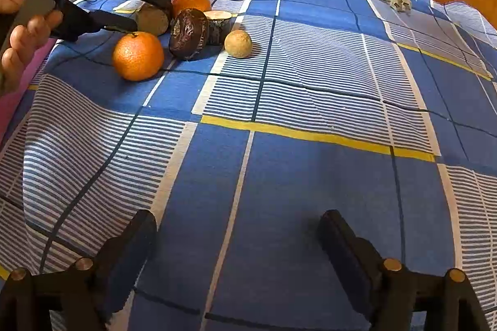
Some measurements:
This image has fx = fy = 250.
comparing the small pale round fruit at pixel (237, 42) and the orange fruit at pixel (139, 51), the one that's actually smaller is the small pale round fruit.
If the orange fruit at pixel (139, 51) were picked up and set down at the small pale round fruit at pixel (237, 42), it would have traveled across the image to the right.
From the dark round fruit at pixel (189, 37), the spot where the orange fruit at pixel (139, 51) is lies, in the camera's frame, 0.03 metres left, 0.01 metres down and 0.01 metres back.
